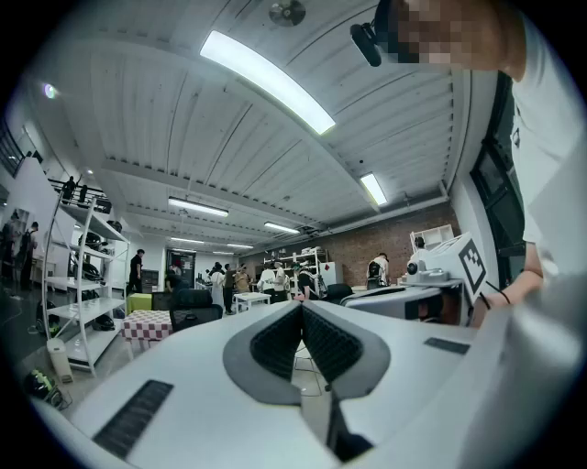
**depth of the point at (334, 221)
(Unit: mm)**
Close to 4606 mm.

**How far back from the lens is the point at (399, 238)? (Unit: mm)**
That's 3240 mm.

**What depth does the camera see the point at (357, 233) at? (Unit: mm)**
Depth: 4124 mm.

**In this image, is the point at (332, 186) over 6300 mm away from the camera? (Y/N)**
N

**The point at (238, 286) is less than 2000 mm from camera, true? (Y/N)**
N

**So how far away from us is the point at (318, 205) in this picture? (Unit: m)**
It's about 3.509 m away.

